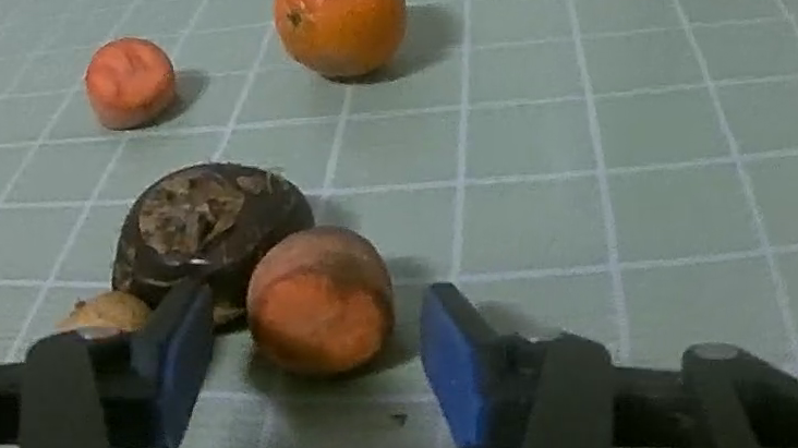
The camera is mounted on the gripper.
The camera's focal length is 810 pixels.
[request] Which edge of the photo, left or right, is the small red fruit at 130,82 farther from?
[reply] right
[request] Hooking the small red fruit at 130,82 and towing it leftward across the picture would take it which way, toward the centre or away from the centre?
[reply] away from the centre
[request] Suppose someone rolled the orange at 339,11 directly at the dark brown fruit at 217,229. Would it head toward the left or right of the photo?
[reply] left
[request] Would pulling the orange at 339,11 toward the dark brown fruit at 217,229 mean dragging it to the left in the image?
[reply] yes
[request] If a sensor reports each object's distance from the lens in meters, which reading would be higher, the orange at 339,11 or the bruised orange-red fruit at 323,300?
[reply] the orange
